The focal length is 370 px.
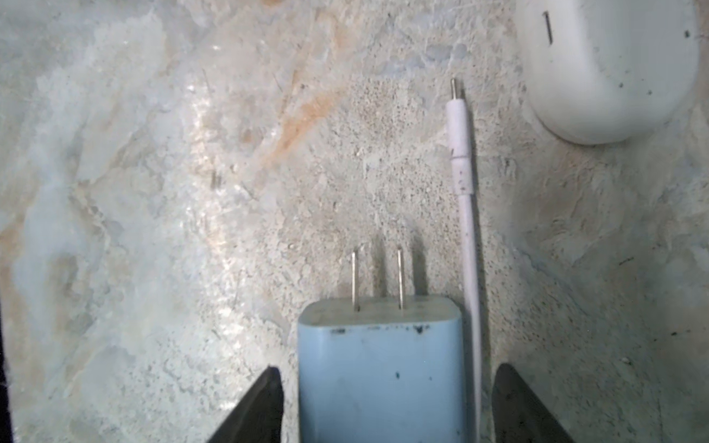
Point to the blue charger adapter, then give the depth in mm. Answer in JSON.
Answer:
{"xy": [379, 418], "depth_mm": 95}

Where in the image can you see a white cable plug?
[461,149]

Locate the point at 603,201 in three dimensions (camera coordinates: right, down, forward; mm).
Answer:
(84, -6, 117)

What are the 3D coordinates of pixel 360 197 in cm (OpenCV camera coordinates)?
(0.3, -0.8, 11.9)

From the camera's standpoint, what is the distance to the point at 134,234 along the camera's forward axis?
122mm

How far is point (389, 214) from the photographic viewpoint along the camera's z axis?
0.389 feet

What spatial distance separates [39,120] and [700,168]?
220 mm

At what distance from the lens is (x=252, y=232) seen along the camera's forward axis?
0.394 ft

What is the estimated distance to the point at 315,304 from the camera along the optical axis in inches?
4.56

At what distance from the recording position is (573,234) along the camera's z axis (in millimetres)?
117

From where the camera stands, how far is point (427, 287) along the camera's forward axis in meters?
0.119

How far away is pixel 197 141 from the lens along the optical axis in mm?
121

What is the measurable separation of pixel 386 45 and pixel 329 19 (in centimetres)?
2.1

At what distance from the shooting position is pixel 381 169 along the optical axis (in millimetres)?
119

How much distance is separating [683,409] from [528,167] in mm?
88

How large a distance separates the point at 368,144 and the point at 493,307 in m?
0.064
